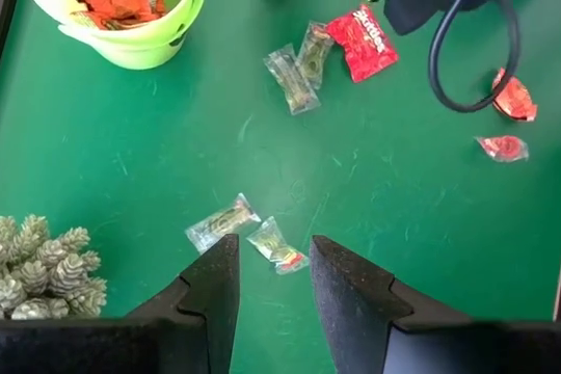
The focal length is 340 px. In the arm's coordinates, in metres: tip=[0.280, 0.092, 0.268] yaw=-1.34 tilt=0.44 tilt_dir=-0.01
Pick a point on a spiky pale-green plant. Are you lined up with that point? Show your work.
Spiky pale-green plant: at (9, 274)
Where the gripper would land: (230, 226)
Offset right in the image ≈ -0.168 m
Offset up in the image ≈ -0.030 m
Image right, in the arm's axes = (cos(yaw), sin(yaw)) = (cos(-1.34), sin(-1.34)) = (0.229, -0.973)
Image up, in the arm's axes = (-sin(yaw), cos(yaw)) = (0.973, 0.229)
Move = offset right × image right + offset up × image up = -0.168 × (0.229, -0.973) + (-0.030) × (0.973, 0.229) = (-0.068, 0.157) m
New position = tip + move = (0.280, 0.092) + (-0.068, 0.157) = (0.212, 0.249) m
Distance to move = √((-0.068)² + 0.157²) = 0.171 m
Lined up (within 0.02 m)? 0.171 ≥ 0.02, so no
